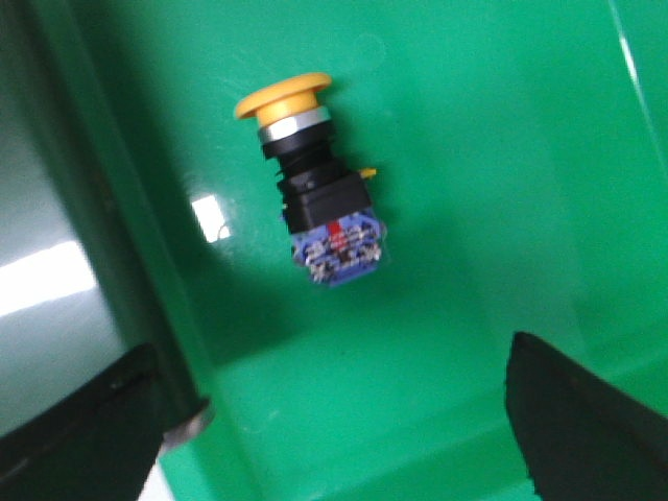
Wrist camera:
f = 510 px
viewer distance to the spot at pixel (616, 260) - 0.235 m
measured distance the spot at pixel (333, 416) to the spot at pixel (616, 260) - 0.146 m
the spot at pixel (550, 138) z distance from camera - 0.228 m
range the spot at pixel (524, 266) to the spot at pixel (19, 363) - 0.195 m
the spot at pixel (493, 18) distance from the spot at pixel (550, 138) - 0.058 m
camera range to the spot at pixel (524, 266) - 0.230 m
